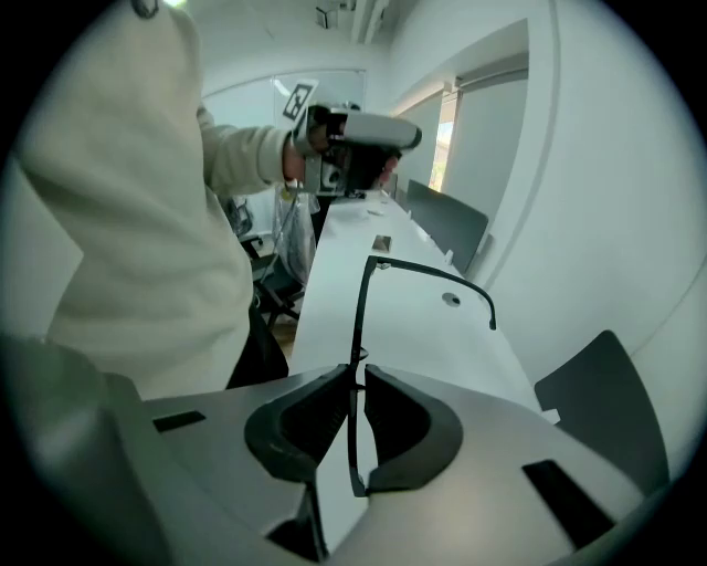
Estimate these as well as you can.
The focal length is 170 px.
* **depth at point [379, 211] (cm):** 113.7
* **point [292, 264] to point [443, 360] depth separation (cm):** 55.3
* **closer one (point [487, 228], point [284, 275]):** point [487, 228]
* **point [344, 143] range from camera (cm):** 16.6
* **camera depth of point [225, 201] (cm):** 146.7
